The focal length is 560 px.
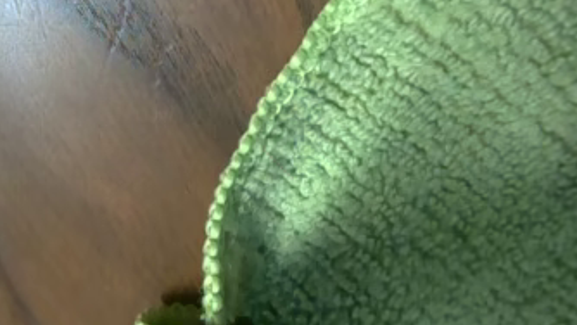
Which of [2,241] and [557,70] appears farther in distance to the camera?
[2,241]

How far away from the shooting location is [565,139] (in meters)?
0.087

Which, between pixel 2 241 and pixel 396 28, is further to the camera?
pixel 2 241

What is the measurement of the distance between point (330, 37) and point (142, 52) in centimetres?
2.8

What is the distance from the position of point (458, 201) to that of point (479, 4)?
0.030 meters

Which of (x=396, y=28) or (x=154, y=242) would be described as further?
(x=154, y=242)

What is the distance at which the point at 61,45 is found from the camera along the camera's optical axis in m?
0.083

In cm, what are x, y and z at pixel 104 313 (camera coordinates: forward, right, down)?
(11.0, -3.8, 3.1)

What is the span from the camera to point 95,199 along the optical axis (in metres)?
0.097

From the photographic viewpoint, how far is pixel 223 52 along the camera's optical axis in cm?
8.3

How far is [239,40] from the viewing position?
0.082 m

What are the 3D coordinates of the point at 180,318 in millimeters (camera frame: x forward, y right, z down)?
(107, -21, 30)

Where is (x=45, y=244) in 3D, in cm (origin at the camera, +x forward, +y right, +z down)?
(10.2, -4.6, 1.6)

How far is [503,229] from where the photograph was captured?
0.094m

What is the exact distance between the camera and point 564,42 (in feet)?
0.264

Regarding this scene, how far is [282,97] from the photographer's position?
0.083 metres

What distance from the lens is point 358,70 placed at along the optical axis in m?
0.081

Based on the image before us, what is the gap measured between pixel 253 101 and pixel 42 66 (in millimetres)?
34

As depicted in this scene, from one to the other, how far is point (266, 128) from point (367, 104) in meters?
0.015

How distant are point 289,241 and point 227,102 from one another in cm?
2.5

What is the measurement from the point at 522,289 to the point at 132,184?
6.7 centimetres
